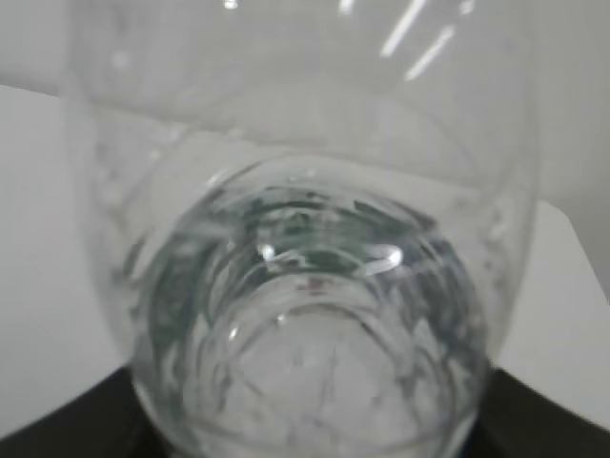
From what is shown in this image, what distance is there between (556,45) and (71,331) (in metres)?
0.479

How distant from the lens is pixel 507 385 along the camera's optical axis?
0.077 m

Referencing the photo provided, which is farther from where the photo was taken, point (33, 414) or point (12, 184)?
point (12, 184)

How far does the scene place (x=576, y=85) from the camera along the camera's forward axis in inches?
18.41

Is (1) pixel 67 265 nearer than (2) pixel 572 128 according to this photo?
Yes

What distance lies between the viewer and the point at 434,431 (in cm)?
9.0

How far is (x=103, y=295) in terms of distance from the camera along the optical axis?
0.335 meters

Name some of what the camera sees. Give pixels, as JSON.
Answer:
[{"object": "bottle", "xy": [306, 285]}]

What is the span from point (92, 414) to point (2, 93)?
0.601m

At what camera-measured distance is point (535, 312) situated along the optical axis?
40.5 cm

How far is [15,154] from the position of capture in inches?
18.04

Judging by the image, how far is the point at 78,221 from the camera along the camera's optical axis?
397mm

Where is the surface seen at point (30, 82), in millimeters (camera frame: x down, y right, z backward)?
(-160, -339, -579)

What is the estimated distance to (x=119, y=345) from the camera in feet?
1.010

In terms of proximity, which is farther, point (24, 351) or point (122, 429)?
point (24, 351)

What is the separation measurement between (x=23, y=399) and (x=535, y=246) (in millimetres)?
457

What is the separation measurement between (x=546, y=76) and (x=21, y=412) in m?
0.513

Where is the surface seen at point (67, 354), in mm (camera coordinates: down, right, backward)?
(90, -153, -300)
